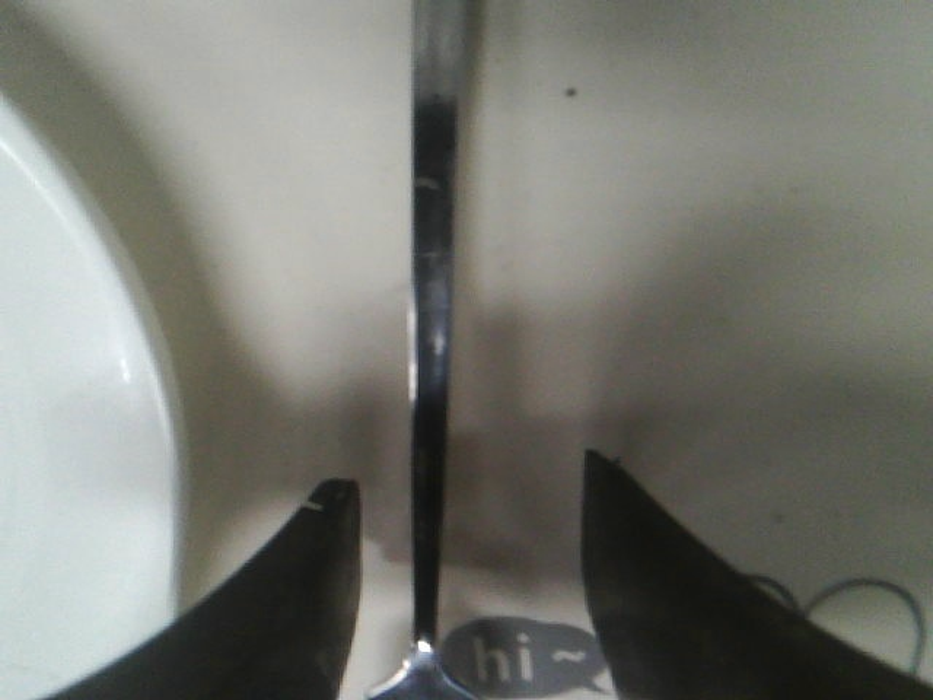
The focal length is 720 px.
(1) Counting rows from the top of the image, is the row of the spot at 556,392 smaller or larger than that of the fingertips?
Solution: Smaller.
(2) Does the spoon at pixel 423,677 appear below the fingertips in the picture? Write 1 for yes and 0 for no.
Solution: 1.
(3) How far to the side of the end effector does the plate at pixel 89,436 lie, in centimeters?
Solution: 6.8 centimeters to the left.
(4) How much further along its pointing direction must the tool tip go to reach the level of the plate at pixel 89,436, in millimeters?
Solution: 14 millimeters.
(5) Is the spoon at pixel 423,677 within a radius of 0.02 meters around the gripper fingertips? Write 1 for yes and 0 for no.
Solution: 0
